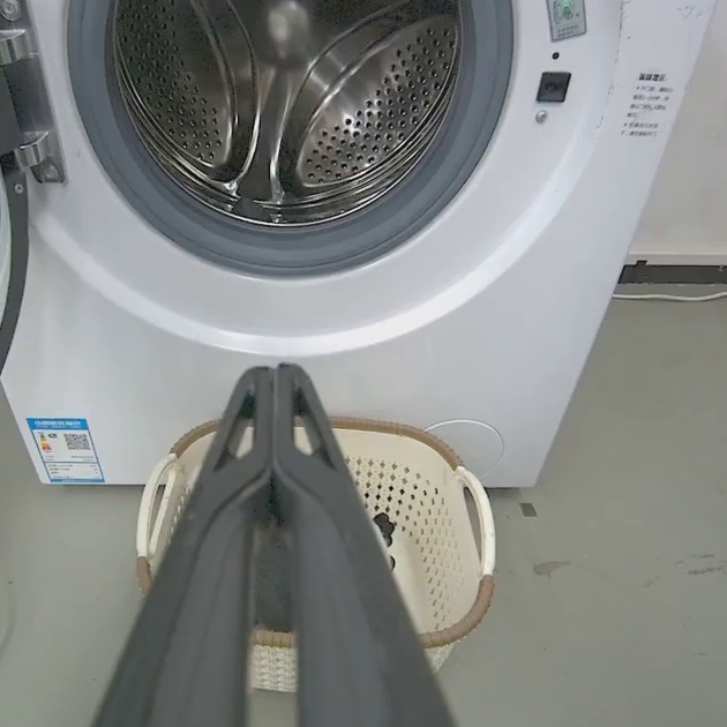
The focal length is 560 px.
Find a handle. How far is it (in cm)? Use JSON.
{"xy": [464, 474], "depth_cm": 52.9}
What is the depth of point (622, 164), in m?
0.439
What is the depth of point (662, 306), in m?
1.051
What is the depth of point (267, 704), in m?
0.509
